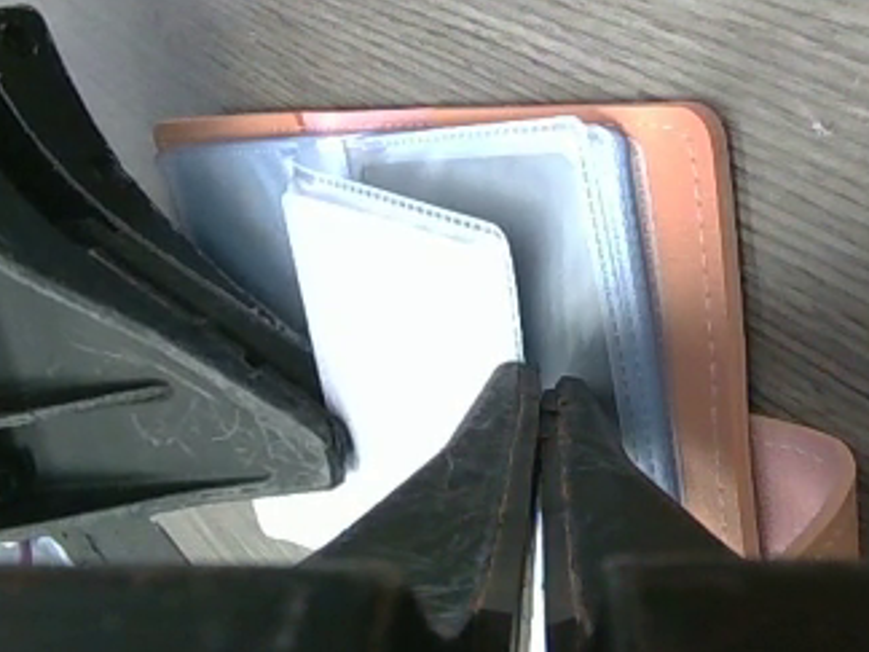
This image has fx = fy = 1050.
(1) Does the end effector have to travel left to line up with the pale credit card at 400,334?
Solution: Yep
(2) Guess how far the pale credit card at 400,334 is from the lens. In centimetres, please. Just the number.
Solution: 17.5
